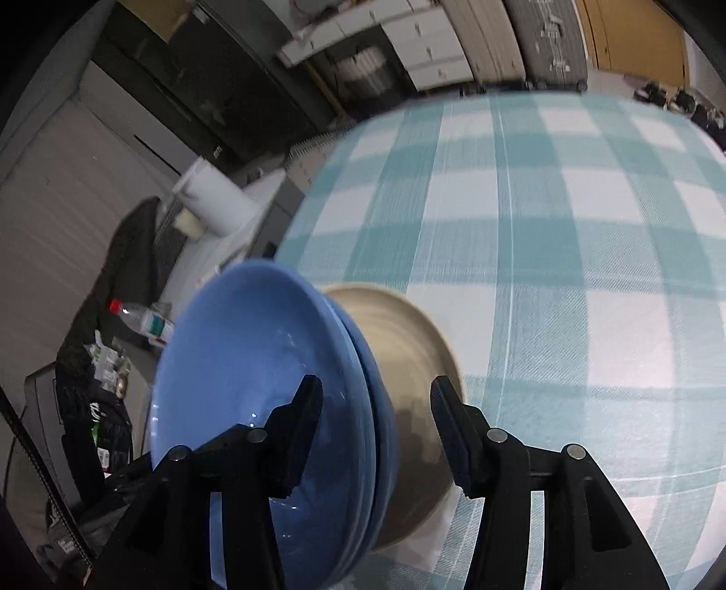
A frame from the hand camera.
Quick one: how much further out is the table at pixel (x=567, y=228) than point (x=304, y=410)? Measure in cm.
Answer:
10.0 centimeters
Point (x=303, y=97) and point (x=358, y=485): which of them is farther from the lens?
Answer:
point (x=303, y=97)
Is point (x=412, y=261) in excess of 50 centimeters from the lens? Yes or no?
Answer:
no
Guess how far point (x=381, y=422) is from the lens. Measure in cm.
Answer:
9.6 centimeters
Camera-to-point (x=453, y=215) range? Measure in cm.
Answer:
25.2 centimeters
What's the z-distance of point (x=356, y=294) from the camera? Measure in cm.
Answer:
22.5 centimeters
